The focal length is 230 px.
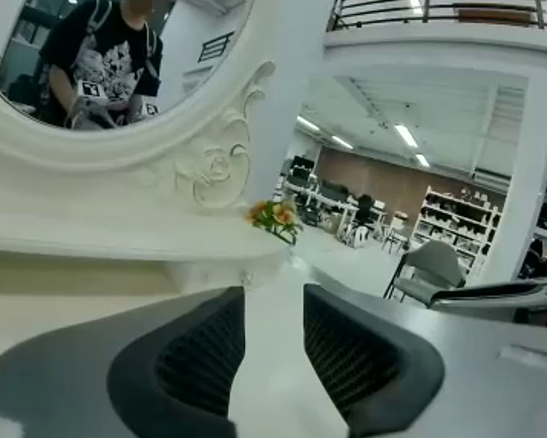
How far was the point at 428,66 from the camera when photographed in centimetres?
167.9

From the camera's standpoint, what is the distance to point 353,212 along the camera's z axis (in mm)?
4706

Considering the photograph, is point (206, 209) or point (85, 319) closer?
point (85, 319)

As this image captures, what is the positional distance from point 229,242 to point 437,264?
185.8 cm

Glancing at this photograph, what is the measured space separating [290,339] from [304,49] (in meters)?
0.584

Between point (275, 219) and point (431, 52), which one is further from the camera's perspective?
point (431, 52)

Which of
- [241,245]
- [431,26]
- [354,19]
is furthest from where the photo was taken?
[354,19]

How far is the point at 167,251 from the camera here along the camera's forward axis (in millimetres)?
264

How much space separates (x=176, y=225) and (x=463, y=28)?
2760 mm

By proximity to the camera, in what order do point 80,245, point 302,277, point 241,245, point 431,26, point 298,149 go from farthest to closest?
point 298,149 > point 431,26 > point 302,277 > point 241,245 > point 80,245

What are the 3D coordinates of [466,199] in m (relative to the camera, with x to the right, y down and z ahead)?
(4.250, -0.254, 4.215)

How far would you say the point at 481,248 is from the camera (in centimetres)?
430.4

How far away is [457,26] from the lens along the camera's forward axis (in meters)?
1.339

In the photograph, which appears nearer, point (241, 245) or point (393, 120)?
point (241, 245)

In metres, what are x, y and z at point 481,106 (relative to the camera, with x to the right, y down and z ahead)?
(2.623, -1.283, 2.044)

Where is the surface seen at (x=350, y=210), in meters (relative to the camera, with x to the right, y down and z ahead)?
(1.604, -0.149, 4.722)

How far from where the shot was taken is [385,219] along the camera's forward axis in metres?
4.633

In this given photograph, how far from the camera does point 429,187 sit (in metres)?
4.296

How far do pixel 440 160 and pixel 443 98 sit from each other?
2.142 m

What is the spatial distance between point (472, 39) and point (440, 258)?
1989mm

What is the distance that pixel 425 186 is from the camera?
4238 mm

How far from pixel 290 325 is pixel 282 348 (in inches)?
2.12

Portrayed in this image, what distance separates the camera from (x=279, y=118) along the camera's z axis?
1.610 ft
